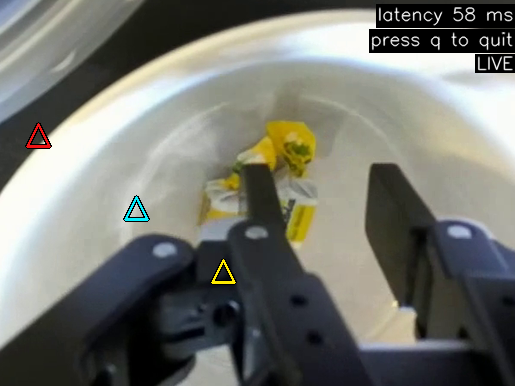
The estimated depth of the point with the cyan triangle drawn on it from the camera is 0.20 m.
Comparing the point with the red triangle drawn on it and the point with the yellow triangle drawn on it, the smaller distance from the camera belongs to the point with the yellow triangle drawn on it.
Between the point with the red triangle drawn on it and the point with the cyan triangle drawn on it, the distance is 0.04 m.
